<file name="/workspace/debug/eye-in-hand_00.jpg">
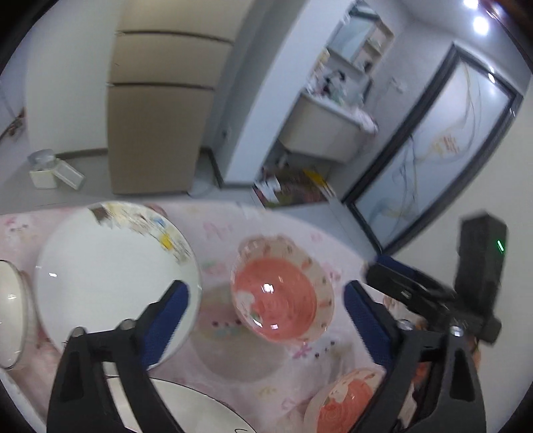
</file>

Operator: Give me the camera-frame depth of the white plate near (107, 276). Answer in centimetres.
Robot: The camera is separated from the white plate near (107, 276) by 18.7 cm.
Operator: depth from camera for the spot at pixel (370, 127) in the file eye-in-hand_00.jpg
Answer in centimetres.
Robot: The distance from the camera to the spot at pixel (370, 127) in the file eye-in-hand_00.jpg is 138.8 cm.
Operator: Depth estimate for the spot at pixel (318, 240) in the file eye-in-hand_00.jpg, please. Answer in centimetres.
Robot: From the lens, the spot at pixel (318, 240) in the file eye-in-hand_00.jpg is about 38.1 cm away.
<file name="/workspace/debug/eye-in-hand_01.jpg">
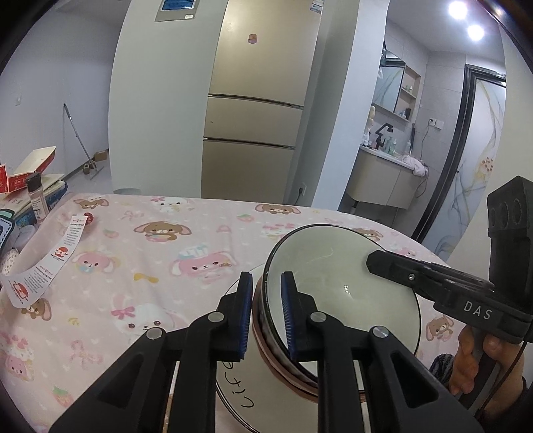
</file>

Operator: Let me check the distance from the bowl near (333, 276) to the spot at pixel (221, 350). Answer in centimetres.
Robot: The 3D distance between the bowl near (333, 276) and the spot at pixel (221, 350) comes to 10.5 cm.
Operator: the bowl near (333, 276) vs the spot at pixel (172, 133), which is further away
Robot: Of the bowl near (333, 276) and the spot at pixel (172, 133), the one sitting further away is the spot at pixel (172, 133).
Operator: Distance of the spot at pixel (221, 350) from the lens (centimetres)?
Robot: The spot at pixel (221, 350) has a depth from the camera of 6.4 cm.
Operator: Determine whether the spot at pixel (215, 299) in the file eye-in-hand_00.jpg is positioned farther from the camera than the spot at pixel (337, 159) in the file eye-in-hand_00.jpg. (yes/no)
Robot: No.
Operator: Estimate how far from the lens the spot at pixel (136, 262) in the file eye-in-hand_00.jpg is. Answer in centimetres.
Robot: From where the picture was taken, the spot at pixel (136, 262) in the file eye-in-hand_00.jpg is about 21.8 cm away.
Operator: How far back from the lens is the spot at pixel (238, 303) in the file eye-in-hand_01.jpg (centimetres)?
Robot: The scene depth at the spot at pixel (238, 303) in the file eye-in-hand_01.jpg is 9.1 cm.
